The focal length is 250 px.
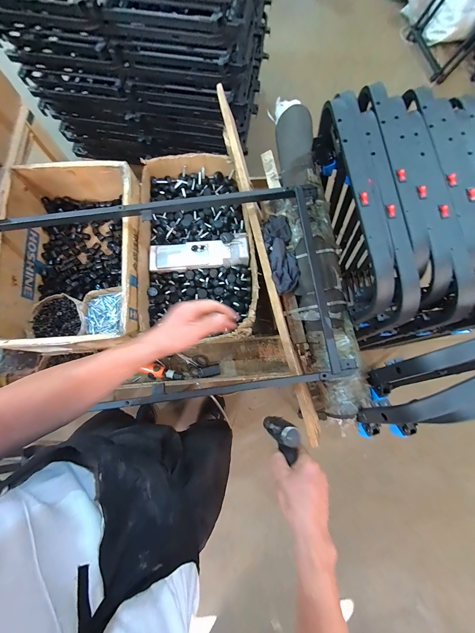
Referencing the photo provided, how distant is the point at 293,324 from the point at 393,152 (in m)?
0.415

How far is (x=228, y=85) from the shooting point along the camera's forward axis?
1050 millimetres

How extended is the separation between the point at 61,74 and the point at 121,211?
1.096 m

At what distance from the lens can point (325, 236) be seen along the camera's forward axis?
0.648 metres

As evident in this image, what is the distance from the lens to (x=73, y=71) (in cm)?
111.1

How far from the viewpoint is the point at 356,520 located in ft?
4.739

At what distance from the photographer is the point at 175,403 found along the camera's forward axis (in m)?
1.373

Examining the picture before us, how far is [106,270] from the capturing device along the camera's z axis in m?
0.788

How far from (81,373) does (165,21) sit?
123.5 centimetres

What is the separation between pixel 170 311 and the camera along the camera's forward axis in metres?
0.431

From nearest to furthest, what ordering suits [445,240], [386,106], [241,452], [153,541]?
[153,541] < [445,240] < [386,106] < [241,452]

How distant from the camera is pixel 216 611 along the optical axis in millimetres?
1161

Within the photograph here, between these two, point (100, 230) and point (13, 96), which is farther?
point (13, 96)

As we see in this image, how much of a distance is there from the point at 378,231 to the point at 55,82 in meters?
1.611

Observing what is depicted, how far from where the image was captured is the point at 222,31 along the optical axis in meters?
0.864

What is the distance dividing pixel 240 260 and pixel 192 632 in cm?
168.6

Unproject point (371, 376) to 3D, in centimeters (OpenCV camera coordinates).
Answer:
(31.5, 14.1, 57.8)

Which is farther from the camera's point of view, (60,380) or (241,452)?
(241,452)

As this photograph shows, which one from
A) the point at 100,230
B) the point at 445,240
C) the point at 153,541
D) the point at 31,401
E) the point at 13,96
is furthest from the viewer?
the point at 13,96

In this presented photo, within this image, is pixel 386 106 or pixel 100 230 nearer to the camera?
pixel 386 106

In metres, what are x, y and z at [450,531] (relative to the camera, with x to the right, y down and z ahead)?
(1.126, 1.137, 1.300)

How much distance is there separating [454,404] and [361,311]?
0.219 m

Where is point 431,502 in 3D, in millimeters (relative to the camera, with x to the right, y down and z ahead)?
(1054, 1012, 1336)
